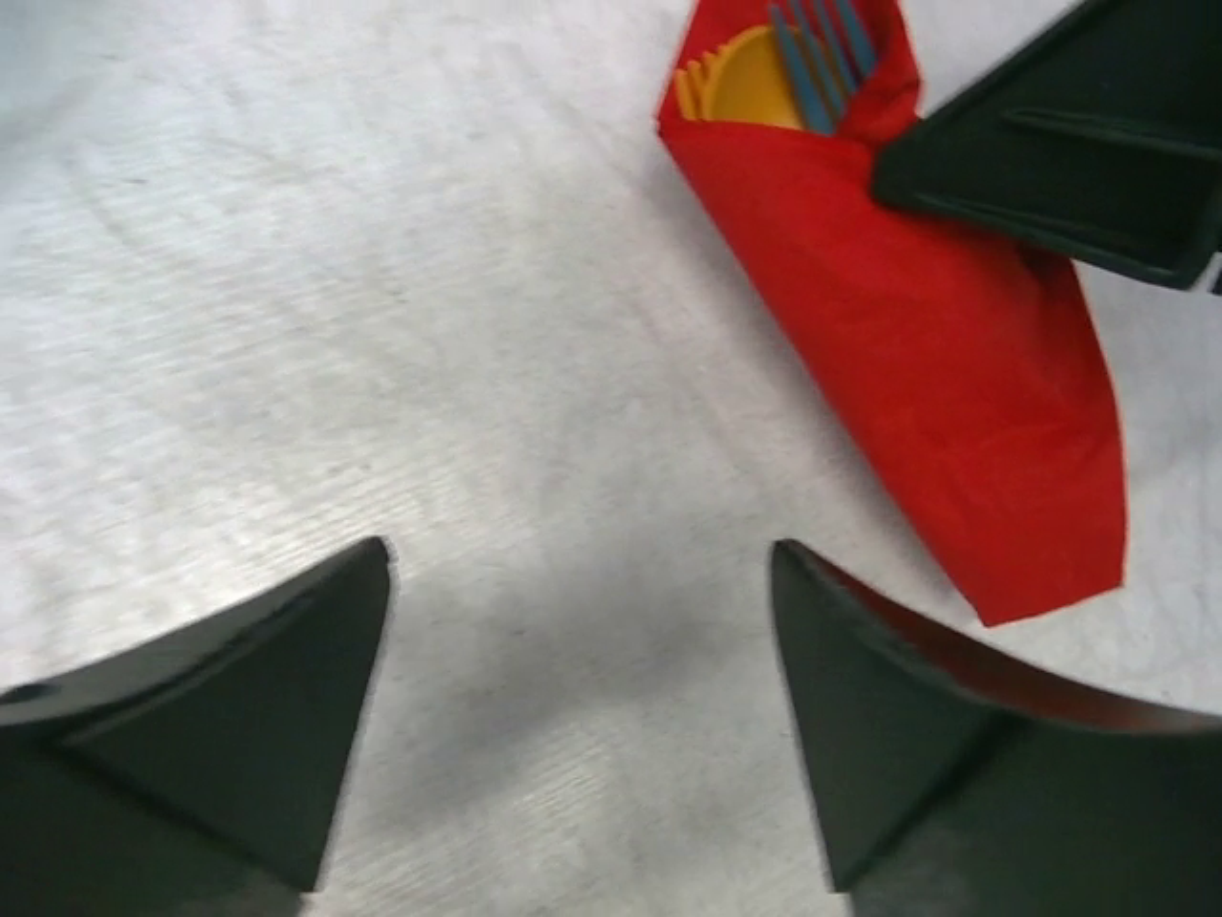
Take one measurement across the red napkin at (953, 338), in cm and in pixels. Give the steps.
Actual span ≈ 14.5 cm
Opposite edges: (818, 136), (1118, 583)
Span in pixels = √((1118 - 818)² + (583 - 136)²) = 538 px
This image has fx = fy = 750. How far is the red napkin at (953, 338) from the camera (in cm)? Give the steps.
Distance from the camera = focal length · actual span / span in pixels = 750 · 14.5 / 538 = 20.2 cm
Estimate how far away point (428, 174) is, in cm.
23.6
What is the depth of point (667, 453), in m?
0.238
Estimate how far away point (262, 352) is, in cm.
21.8
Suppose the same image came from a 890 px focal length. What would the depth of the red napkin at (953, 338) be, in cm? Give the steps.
Distance from the camera = focal length · actual span / span in pixels = 890 · 14.5 / 538 = 24.0 cm
